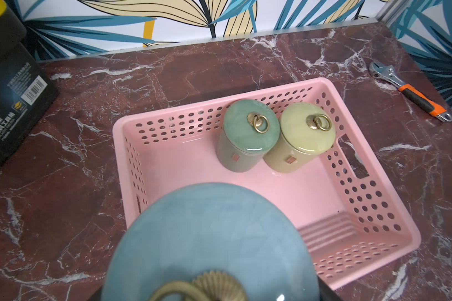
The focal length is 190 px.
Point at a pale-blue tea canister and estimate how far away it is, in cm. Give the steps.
Pixel: (206, 236)
Edges: (112, 257), (310, 257)
Span in pixels = 310 − 112 = 198 px
Real span ≈ 7.3 cm
Distance from the camera = focal length × real span / span in pixels = 190 × 7.3 / 198 = 7.0 cm
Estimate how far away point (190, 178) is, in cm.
30.8
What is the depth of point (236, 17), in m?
0.431
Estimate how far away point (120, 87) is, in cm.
35.6
